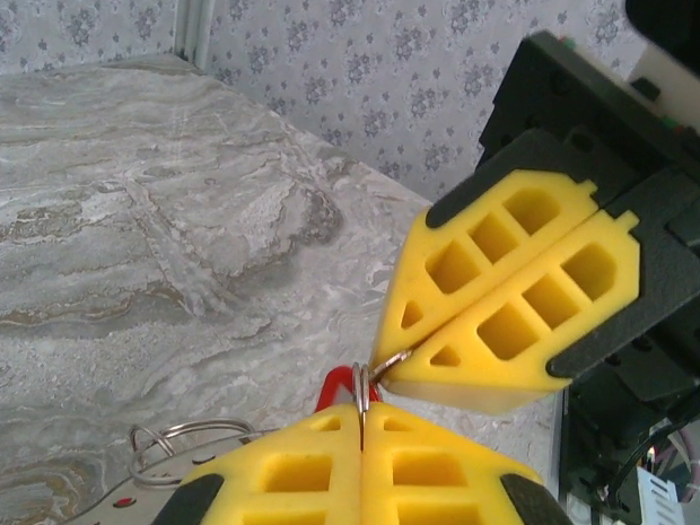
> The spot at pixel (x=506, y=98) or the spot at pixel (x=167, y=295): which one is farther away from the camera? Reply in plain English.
The farther one is the spot at pixel (x=167, y=295).
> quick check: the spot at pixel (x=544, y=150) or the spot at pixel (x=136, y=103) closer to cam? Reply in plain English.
Pretty sure it's the spot at pixel (x=544, y=150).
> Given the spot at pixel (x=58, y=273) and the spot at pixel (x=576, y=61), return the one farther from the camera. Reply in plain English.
I think the spot at pixel (x=58, y=273).
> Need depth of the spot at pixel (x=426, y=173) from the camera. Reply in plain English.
That's 0.727 meters.
